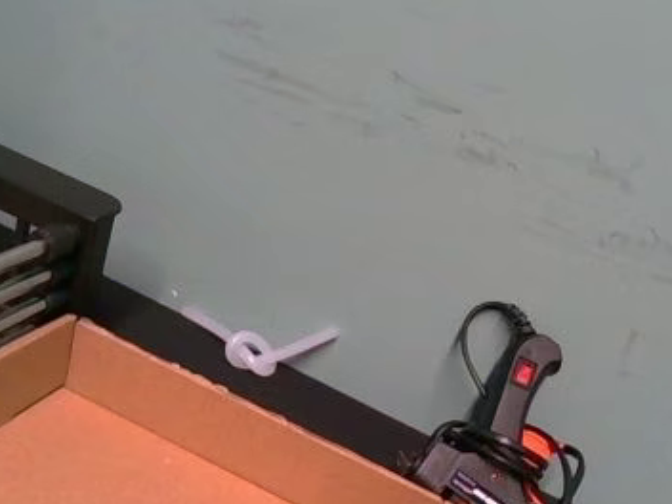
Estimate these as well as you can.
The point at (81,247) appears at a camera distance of 14 in.
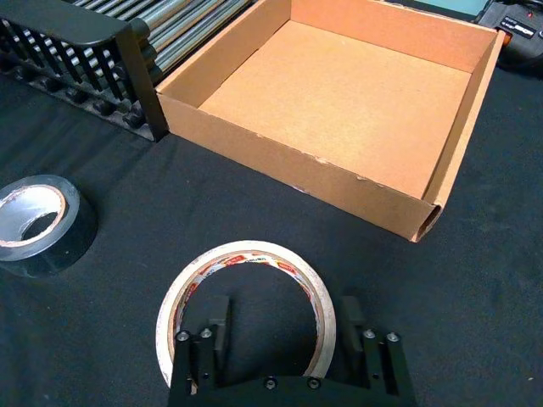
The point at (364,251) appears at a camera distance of 8 in.
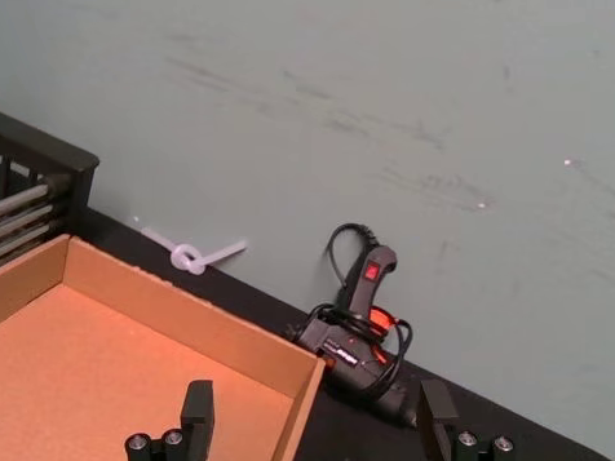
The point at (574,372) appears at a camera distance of 16 in.
